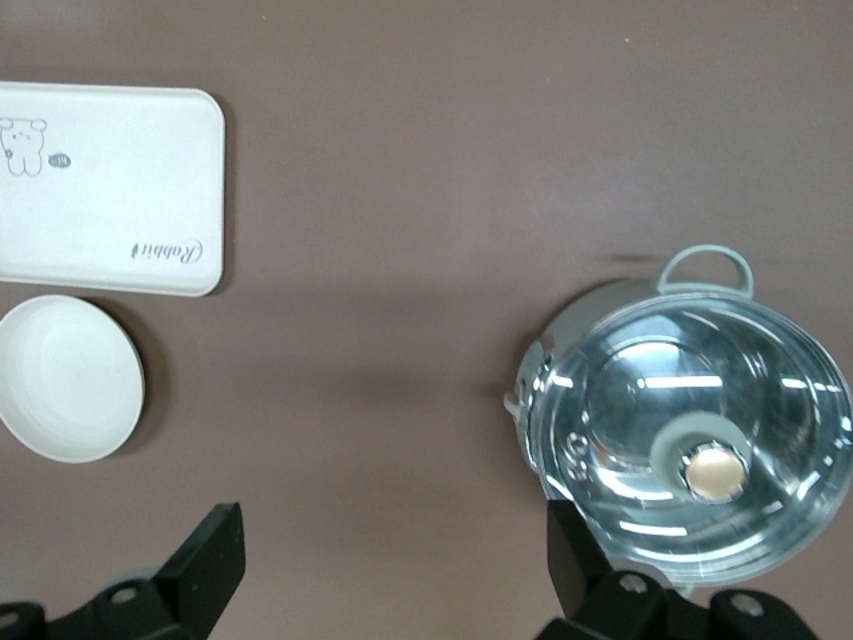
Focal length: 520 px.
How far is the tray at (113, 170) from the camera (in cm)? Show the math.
Physical size ~ 22.2 cm
Opposite edges: (107, 289), (114, 87)
Size in the image = sqrt((114 - 107)**2 + (289 - 87)**2) = 202 px
Distance from the camera = focal length * physical size / size in the image = 520 * 22.2 / 202 = 57.1 cm
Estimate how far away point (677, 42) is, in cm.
48.4
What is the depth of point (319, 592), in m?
0.62
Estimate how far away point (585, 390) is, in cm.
48.1
